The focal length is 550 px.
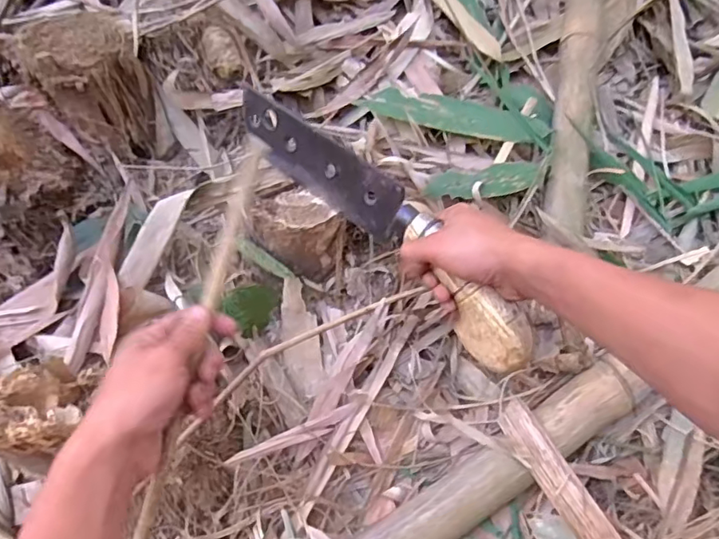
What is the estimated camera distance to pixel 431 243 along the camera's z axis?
46.8 cm

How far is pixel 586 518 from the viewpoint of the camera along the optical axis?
0.51m

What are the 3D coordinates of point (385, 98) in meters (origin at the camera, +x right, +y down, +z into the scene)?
(0.036, -0.232, 0.744)

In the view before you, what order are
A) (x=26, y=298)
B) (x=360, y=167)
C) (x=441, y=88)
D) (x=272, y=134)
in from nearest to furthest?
(x=360, y=167)
(x=272, y=134)
(x=26, y=298)
(x=441, y=88)

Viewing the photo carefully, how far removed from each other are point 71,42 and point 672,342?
2.243ft

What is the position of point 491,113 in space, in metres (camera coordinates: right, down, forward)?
(0.175, -0.206, 0.719)

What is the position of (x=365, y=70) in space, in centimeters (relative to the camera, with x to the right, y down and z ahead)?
(0.8, -28.3, 78.1)

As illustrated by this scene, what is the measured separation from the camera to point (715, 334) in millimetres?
305

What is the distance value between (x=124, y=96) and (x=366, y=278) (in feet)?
1.24

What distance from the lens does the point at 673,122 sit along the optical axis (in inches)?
31.22

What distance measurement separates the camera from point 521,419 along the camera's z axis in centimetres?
56.2

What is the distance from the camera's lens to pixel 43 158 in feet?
2.20

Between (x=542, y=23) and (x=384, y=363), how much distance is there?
1.971 ft

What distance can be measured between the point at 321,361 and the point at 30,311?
0.34m

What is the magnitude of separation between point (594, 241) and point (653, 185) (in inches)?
5.83

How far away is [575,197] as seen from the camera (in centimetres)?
67.8

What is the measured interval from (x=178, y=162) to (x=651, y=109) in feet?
2.18

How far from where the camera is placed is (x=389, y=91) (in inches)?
29.43

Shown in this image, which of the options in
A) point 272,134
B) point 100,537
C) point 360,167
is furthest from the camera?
point 272,134

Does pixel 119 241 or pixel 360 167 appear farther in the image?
pixel 119 241

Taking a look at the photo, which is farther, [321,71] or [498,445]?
[321,71]

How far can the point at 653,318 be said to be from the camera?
13.22 inches

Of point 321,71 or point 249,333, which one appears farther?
point 321,71
